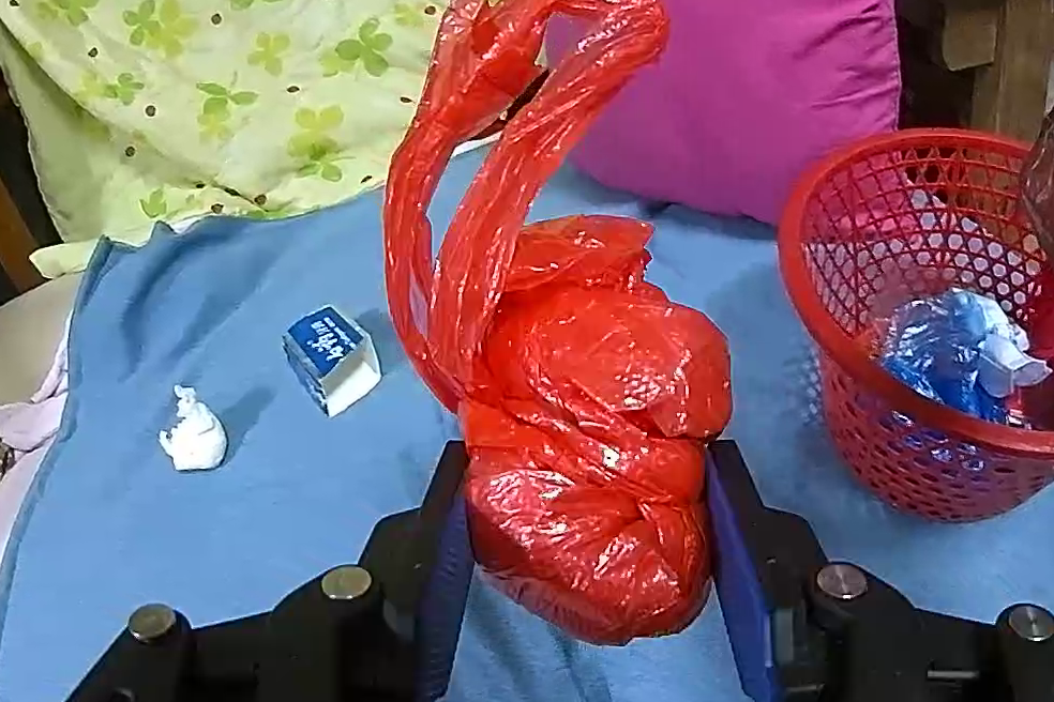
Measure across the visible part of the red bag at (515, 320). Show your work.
Physical size: about 4.9 cm
Endpoints: (402, 341), (663, 294)
Apparent size = sqrt((663 - 402)^2 + (341 - 294)^2) = 265 px
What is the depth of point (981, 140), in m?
0.357
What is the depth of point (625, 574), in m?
0.093
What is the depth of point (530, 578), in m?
0.094
